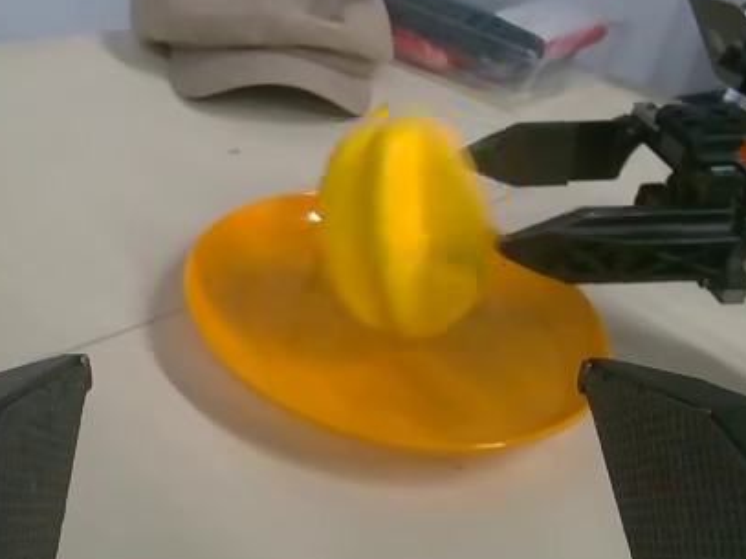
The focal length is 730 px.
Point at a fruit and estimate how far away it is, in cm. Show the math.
Position in the image: (402, 228)
Opposite edges: (408, 118), (408, 338)
Apparent size = 338 - 118 = 220 px
Actual size ~ 8.3 cm
Distance from the camera = focal length * actual size / apparent size = 730 * 8.3 / 220 = 27.5 cm
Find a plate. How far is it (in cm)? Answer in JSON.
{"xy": [290, 352], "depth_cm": 30.7}
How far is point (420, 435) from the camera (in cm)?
27.5
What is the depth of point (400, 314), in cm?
27.0
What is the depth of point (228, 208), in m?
0.413
